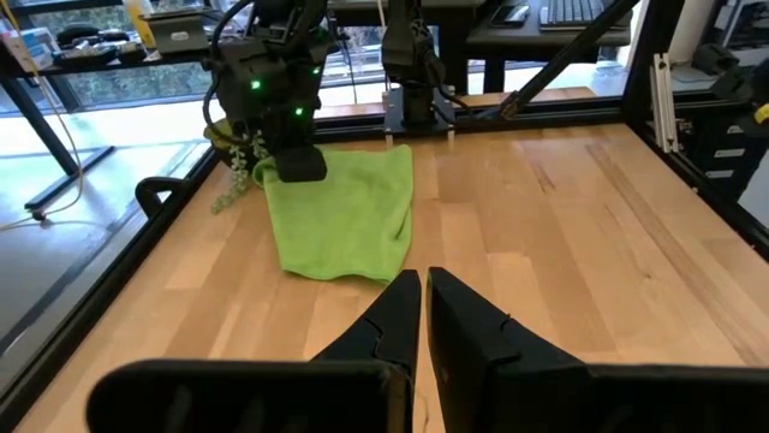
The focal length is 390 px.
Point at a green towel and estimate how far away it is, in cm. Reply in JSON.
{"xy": [340, 217], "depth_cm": 49.7}
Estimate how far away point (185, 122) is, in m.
3.188
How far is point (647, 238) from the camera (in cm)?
42.6
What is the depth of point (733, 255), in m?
0.395
